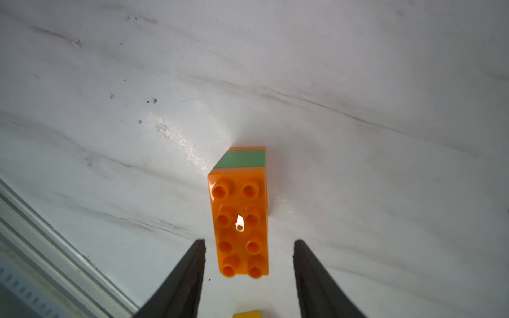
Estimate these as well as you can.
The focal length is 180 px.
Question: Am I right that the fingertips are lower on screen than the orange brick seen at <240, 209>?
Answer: Yes.

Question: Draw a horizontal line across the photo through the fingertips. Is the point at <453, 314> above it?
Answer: No.

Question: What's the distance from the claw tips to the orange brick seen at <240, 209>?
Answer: 2.2 cm.

